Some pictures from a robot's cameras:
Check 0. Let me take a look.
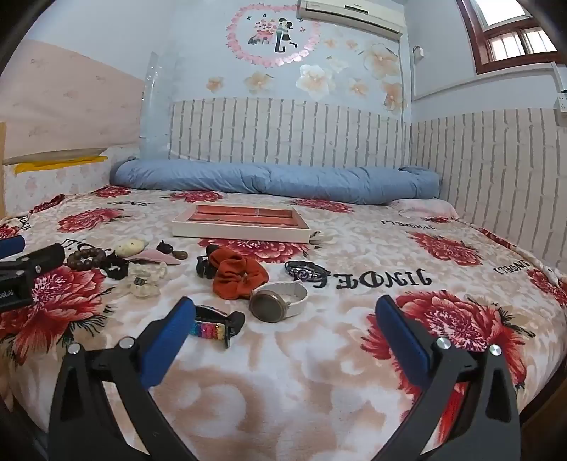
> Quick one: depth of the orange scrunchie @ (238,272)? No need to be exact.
approximately 289 millimetres
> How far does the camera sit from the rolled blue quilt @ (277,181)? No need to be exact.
approximately 1083 millimetres
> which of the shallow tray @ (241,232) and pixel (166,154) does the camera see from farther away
pixel (166,154)
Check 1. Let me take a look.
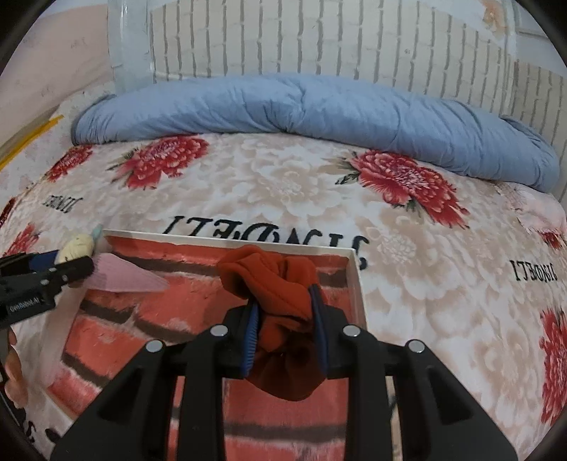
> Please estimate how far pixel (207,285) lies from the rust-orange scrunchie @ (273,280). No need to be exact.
approximately 145 millimetres
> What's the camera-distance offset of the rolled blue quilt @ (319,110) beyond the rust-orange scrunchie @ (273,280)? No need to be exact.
approximately 365 millimetres
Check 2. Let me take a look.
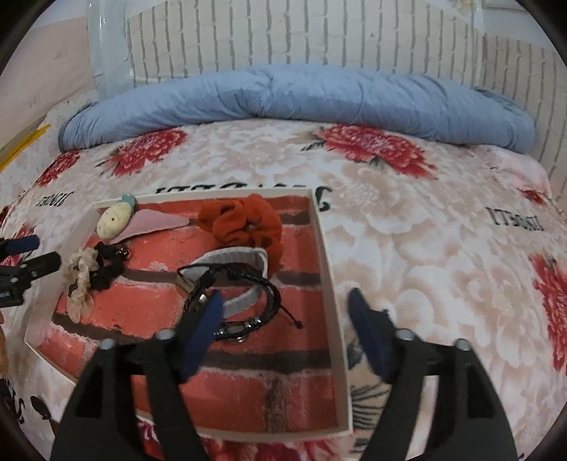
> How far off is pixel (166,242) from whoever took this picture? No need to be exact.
approximately 230 millimetres
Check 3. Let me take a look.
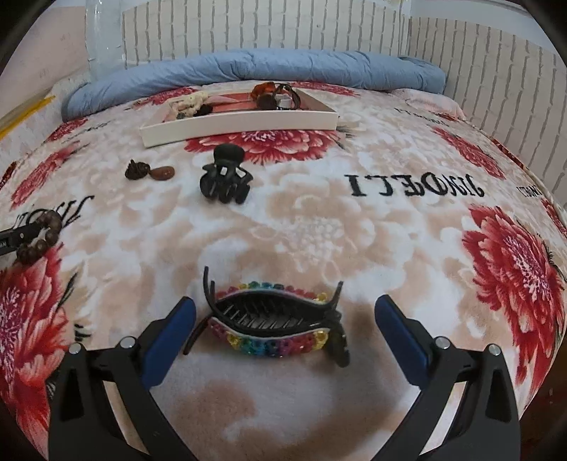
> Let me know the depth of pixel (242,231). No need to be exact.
approximately 169 millimetres
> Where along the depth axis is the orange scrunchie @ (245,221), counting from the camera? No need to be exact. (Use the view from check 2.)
approximately 196 millimetres
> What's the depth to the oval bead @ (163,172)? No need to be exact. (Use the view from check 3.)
approximately 229 millimetres
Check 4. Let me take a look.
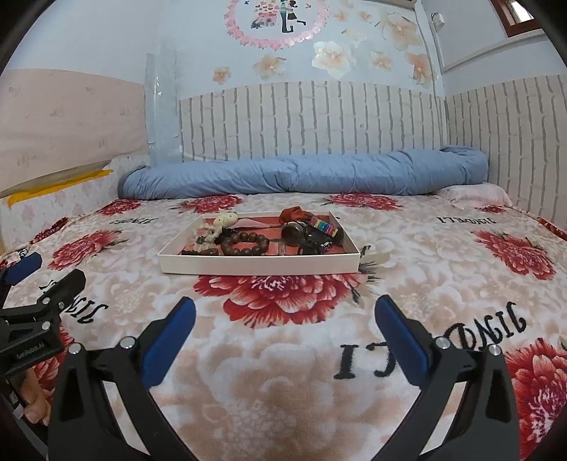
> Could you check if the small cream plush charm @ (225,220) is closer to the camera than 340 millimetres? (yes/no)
no
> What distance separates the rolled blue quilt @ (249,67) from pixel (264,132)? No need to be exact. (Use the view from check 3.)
approximately 638 millimetres
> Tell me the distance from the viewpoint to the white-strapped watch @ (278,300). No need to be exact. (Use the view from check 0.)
approximately 244 millimetres
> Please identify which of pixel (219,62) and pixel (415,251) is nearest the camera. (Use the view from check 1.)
pixel (415,251)
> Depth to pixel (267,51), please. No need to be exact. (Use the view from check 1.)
approximately 681 millimetres
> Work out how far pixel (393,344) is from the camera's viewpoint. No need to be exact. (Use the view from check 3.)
approximately 83 millimetres
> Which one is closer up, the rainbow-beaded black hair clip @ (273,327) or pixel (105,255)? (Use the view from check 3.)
the rainbow-beaded black hair clip @ (273,327)
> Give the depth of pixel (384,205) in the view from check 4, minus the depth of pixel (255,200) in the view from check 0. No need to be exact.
-251 millimetres
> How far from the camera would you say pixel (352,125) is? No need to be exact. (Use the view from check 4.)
approximately 1176 millimetres
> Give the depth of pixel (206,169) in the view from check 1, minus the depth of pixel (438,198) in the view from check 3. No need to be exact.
168 millimetres
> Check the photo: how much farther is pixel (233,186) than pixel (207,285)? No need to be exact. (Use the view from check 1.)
approximately 134 millimetres
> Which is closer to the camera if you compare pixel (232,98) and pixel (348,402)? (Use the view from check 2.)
pixel (348,402)
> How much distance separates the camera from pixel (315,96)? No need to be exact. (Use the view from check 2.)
approximately 485 millimetres
